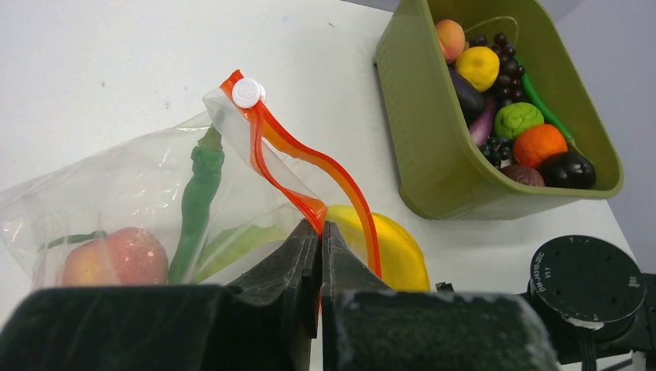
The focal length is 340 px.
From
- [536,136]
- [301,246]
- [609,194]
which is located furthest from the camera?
[536,136]

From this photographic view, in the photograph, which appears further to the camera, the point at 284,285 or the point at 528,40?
the point at 528,40

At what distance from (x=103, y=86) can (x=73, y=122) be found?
0.06 metres

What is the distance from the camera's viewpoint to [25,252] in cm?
27.3

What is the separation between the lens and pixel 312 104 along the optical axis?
50.3 cm

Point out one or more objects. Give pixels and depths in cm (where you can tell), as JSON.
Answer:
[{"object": "long green pod", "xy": [197, 198]}, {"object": "white slider", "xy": [247, 93]}, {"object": "pink-red fruit", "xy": [116, 256], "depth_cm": 27.2}]

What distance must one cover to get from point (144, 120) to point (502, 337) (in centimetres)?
44.8

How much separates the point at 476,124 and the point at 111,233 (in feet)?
1.70

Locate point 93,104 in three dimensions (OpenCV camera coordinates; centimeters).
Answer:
(-27.5, -9.8, 38.2)

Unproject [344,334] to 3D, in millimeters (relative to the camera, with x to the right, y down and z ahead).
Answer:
(1, 14, 31)

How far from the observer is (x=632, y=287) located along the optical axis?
192 millimetres

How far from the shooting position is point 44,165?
33.9cm

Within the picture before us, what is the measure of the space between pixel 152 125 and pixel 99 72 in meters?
0.09

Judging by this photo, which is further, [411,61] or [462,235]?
[462,235]

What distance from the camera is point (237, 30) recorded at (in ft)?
1.65

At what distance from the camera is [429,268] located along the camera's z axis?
0.47m

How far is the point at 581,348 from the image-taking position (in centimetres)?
21.7

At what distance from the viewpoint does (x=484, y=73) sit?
0.54 metres
